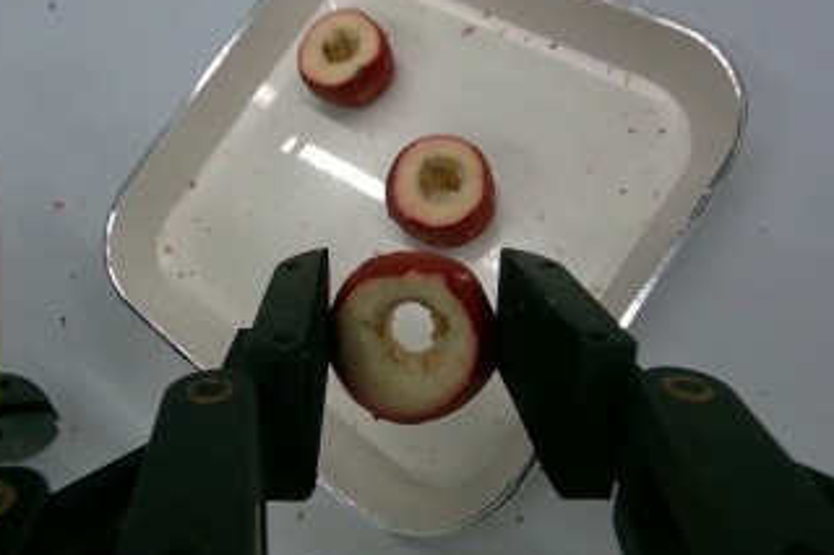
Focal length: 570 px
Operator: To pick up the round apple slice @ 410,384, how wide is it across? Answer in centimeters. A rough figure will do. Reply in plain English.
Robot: 2 cm wide.
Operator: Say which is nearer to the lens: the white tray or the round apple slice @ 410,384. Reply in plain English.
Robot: The round apple slice is closer to the camera.
